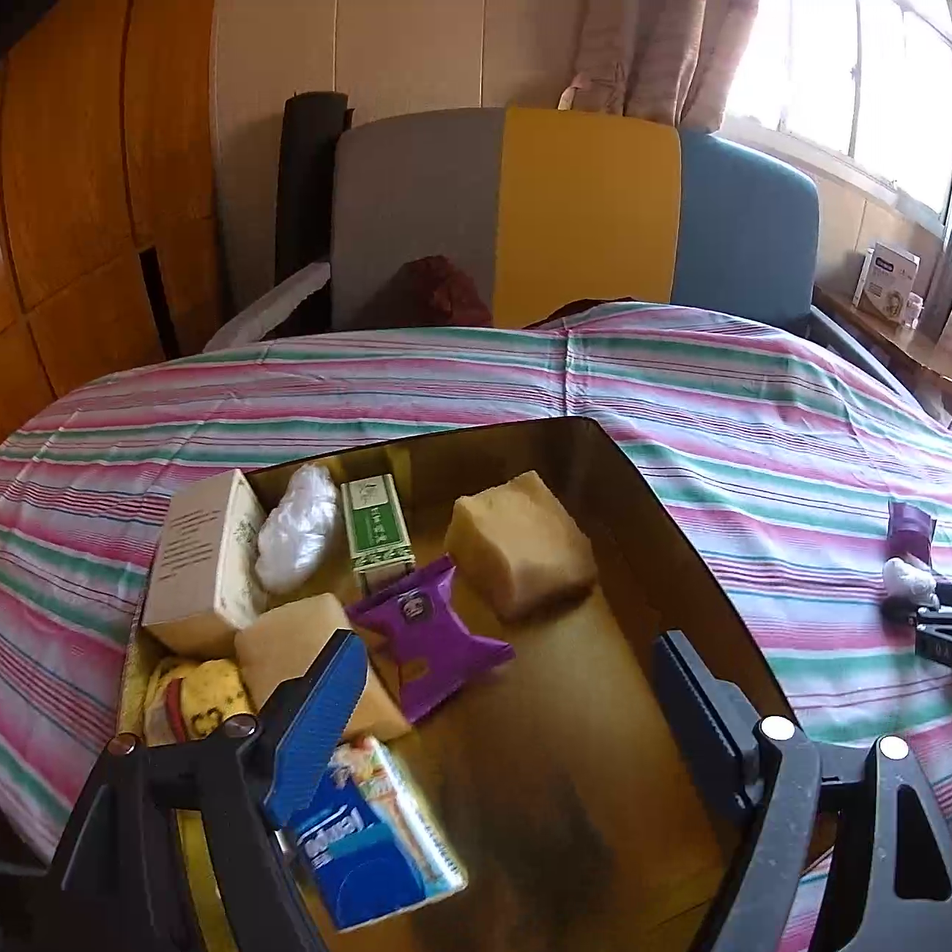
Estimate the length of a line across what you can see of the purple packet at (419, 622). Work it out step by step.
Real size ≈ 5.8 cm
Opposite edges: (393, 582), (462, 688)
Size in the image = sqrt((462 - 393)^2 + (688 - 582)^2) = 126 px
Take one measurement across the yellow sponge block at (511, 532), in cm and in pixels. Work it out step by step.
Real size ≈ 7.2 cm
Opposite edges: (493, 487), (544, 611)
Size in the image = sqrt((544 - 493)^2 + (611 - 487)^2) = 134 px
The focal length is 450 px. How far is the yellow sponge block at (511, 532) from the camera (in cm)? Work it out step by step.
Distance from the camera = focal length * real size / size in the image = 450 * 7.2 / 134 = 24.2 cm
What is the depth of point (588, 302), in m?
0.554
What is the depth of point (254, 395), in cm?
40.2
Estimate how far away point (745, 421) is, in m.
0.398
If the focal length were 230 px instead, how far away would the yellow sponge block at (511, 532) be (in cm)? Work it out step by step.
Distance from the camera = focal length * real size / size in the image = 230 * 7.2 / 134 = 12.4 cm
